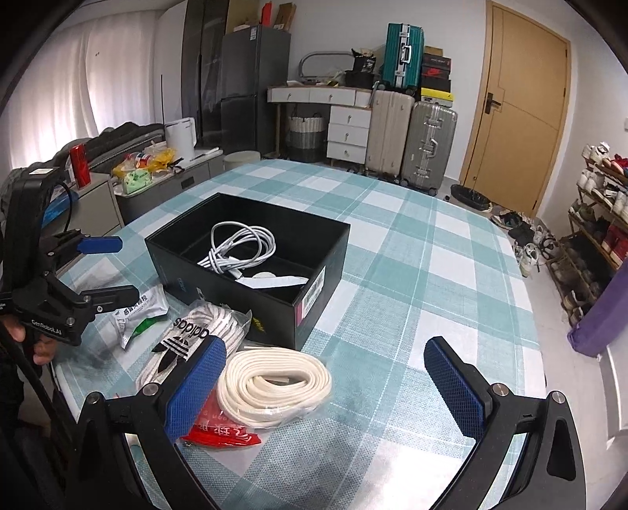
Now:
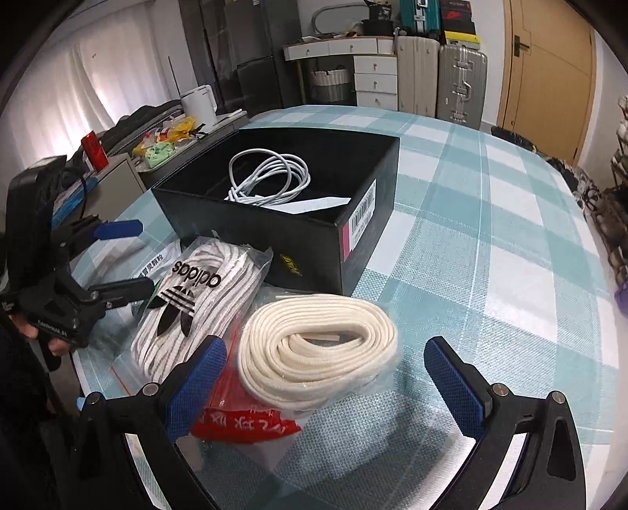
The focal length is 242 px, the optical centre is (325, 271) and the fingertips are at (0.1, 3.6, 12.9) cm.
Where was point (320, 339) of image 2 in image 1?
[276, 381]
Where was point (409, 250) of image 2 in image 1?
[350, 314]
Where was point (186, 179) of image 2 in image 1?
[172, 234]
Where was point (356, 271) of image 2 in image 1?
[306, 330]
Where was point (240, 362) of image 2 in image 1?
[219, 392]
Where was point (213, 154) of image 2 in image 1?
[195, 214]
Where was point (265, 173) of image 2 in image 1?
[240, 239]
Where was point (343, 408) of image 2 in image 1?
[294, 429]
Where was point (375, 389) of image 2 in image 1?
[316, 416]
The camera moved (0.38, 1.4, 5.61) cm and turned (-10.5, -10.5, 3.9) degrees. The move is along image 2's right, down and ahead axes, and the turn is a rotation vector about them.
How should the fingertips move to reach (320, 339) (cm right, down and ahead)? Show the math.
Same point in image 1: (276, 381)
Lens distortion: too large to triangulate
Depth ≈ 13.5 cm
Right of the camera = (x - centre x) · depth / focal length = (320 - 325) · 13.5 / 242 = -0.3 cm
Down from the camera = (y - centre y) · depth / focal length = (339 - 271) · 13.5 / 242 = 3.8 cm
From the fingertips = (right, down, depth) - fingertips = (-0.3, 3.8, 13.5) - (0.1, 3.6, 12.9) = (-0.4, 0.2, 0.6) cm
Would closing now pinch that exact spot? yes
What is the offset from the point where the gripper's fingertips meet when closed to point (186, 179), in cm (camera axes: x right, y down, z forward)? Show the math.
Same point in image 1: (172, 234)
Lens distortion: significant, but it mostly cancels in the depth
Without the rotation = (172, 234) rotated by (10.5, 10.5, -3.9) degrees = (220, 201)
Shift in x = 220 - 186 = 34 px
Pixels from centre = 220 - 325 = -105 px
Depth = (focal length · move right - pixels from centre · move ahead) / shift = (242 · 0.38 - (-105) · 5.61) / 34 = (91.96 - (-589.05)) / 34 = 681.01 / 34 = 20.0 cm
Right of the camera ≈ -13.9 cm
Down from the camera ≈ -9.2 cm
From the fingertips = (right, down, depth) - fingertips = (-13.9, -9.2, 20.0) - (0.1, 3.6, 12.9) = (-14.0, -12.8, 7.1) cm
Would closing now pinch that exact spot? no
